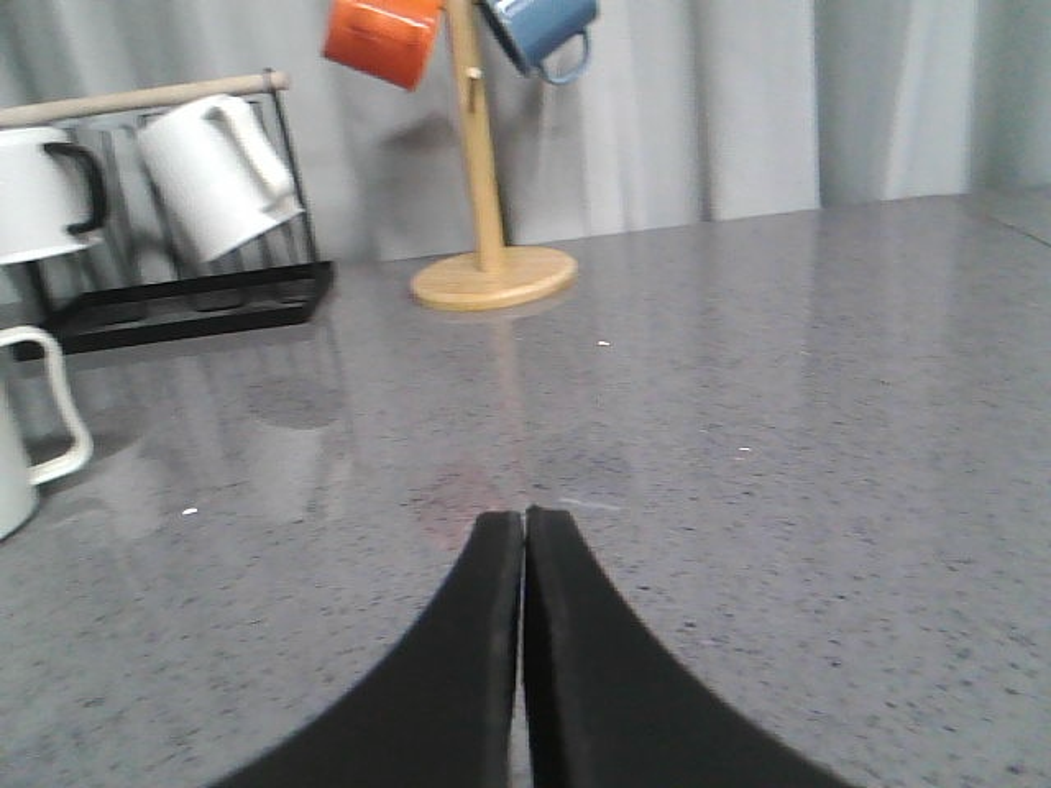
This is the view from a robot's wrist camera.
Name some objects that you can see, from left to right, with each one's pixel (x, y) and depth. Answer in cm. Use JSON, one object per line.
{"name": "white mug", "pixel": [53, 197], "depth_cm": 60.4}
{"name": "black dish rack", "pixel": [135, 286], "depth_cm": 72.2}
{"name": "white mug", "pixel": [211, 161], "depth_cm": 57.1}
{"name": "orange mug", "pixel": [388, 40], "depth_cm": 57.1}
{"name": "wooden mug tree", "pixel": [496, 274], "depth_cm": 65.5}

